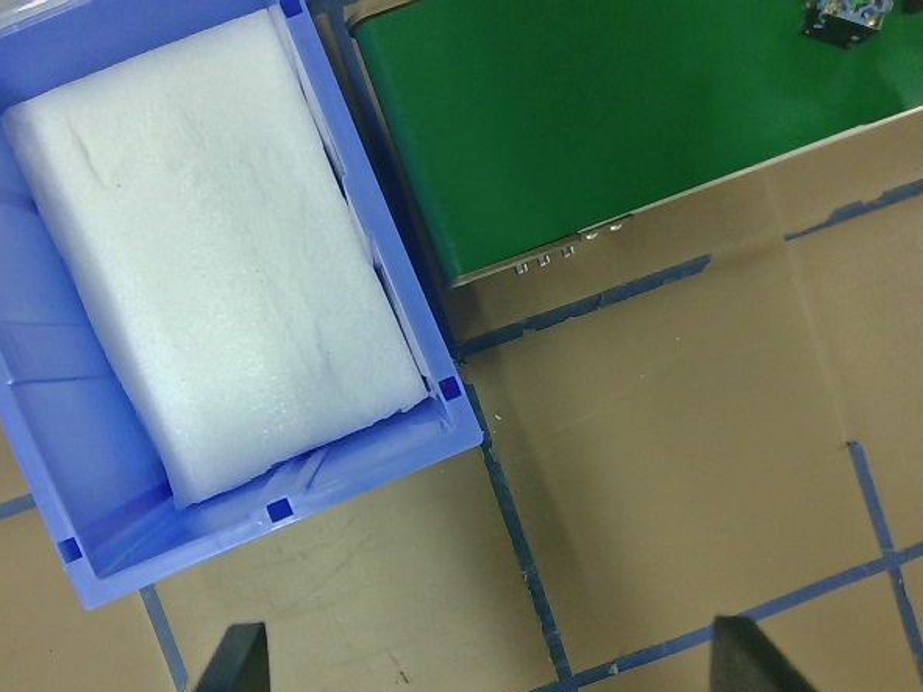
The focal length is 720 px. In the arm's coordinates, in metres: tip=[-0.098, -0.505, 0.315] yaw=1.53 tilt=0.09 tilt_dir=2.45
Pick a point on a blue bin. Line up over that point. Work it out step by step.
Blue bin: at (88, 460)
Where the gripper would land: (421, 448)
Error right in the image ≈ -0.174 m
Error up in the image ≈ 0.009 m
Image right, in the arm's axes = (cos(yaw), sin(yaw)) = (cos(1.53), sin(1.53)) = (0.041, 0.999)
Image up, in the arm's axes = (-sin(yaw), cos(yaw)) = (-0.999, 0.041)
Move = error right × image right + error up × image up = -0.174 × (0.041, 0.999) + 0.009 × (-0.999, 0.041) = (-0.016, -0.173) m
Target = tip + move = (-0.098, -0.505) + (-0.016, -0.173) = (-0.114, -0.678) m
Length of the move = √((-0.016)² + (-0.173)²) = 0.174 m
Already lined up (within 0.02 m)? 0.174 ≥ 0.02, so no
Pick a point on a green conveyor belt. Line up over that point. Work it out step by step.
Green conveyor belt: at (545, 117)
Where the gripper would land: (421, 448)
Error right in the image ≈ 0.067 m
Error up in the image ≈ 0.192 m
Image right, in the arm's axes = (cos(yaw), sin(yaw)) = (cos(1.53), sin(1.53)) = (0.041, 0.999)
Image up, in the arm's axes = (-sin(yaw), cos(yaw)) = (-0.999, 0.041)
Move = error right × image right + error up × image up = 0.067 × (0.041, 0.999) + 0.192 × (-0.999, 0.041) = (-0.189, 0.075) m
Target = tip + move = (-0.098, -0.505) + (-0.189, 0.075) = (-0.287, -0.430) m
Length of the move = √((-0.189)² + 0.075²) = 0.203 m
Already lined up (within 0.02 m)? 0.203 ≥ 0.02, so no
